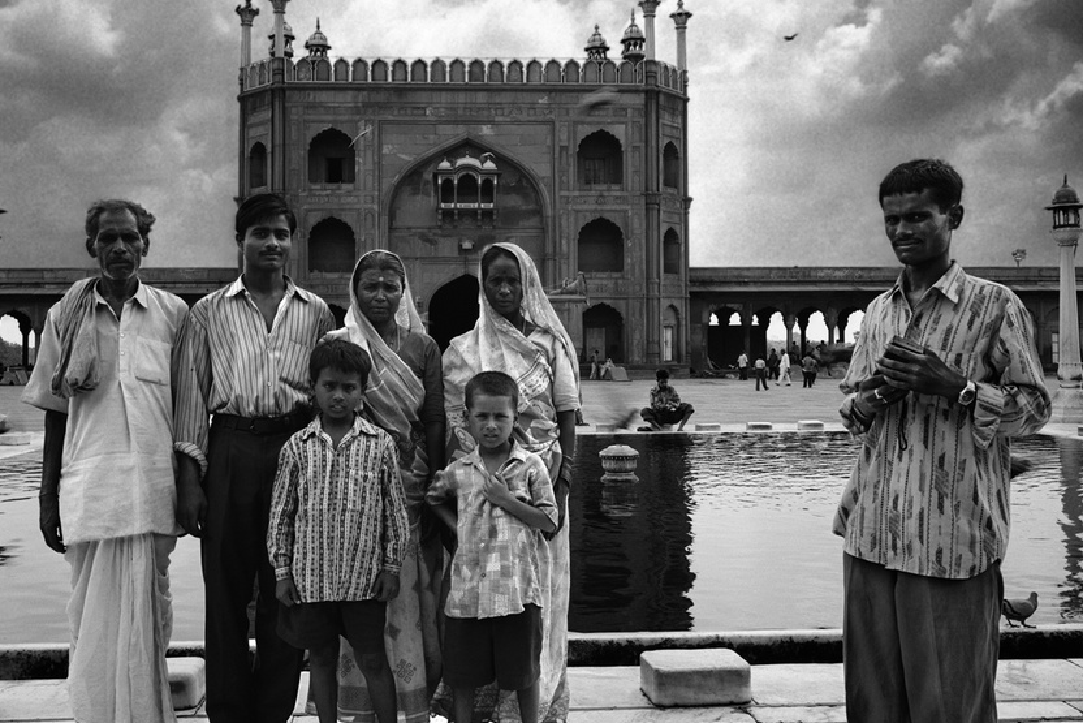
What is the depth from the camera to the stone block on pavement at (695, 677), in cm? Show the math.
Edge pixels: (640, 679), (751, 676)
Physical span across the line of sight ≈ 33.1 cm
Apparent span = √((751 - 640)² + (679 - 676)²) = 111 px
Focal length ≈ 1150 px
Distance = focal length · physical span / apparent span = 1150 · 33.1 / 111 = 342.9 cm
